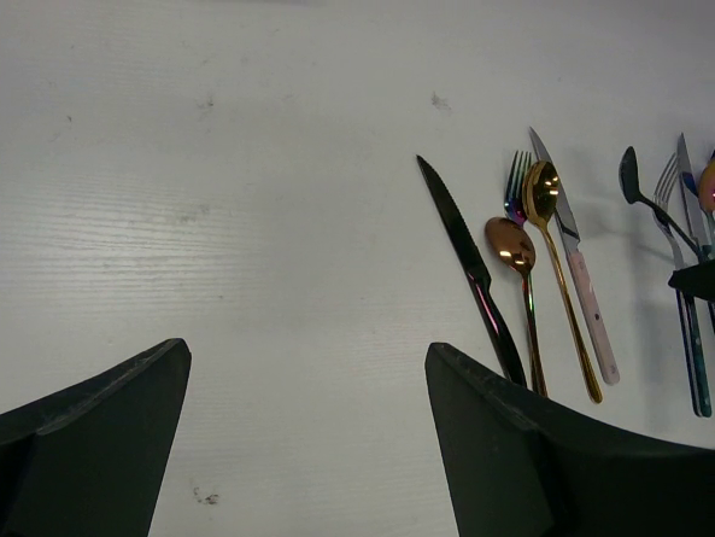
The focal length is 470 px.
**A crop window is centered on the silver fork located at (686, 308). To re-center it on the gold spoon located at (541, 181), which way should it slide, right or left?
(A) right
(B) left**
B

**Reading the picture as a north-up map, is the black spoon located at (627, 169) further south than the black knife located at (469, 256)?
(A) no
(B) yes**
A

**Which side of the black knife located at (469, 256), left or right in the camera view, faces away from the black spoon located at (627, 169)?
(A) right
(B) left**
B

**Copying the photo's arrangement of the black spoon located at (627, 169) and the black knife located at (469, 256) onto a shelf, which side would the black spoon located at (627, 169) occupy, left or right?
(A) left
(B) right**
B

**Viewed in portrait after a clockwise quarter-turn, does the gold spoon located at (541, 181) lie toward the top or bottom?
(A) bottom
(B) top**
A

